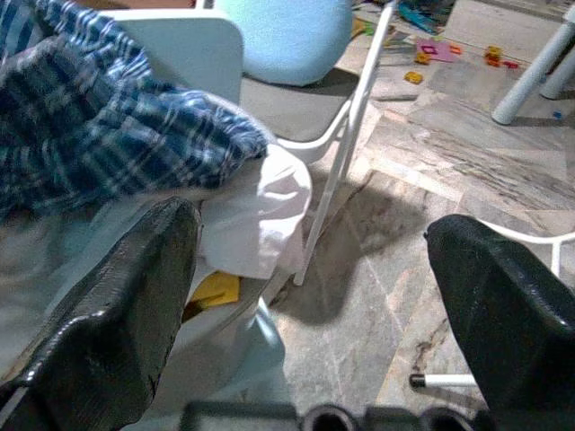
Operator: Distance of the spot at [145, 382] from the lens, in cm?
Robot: 7.0 cm
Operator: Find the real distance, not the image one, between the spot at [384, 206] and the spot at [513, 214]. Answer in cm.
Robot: 44.3 cm
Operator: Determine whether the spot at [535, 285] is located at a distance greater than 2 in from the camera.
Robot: yes
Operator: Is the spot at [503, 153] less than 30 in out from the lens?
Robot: no
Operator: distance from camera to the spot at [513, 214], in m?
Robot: 1.198 m
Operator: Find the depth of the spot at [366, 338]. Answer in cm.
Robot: 87.1 cm
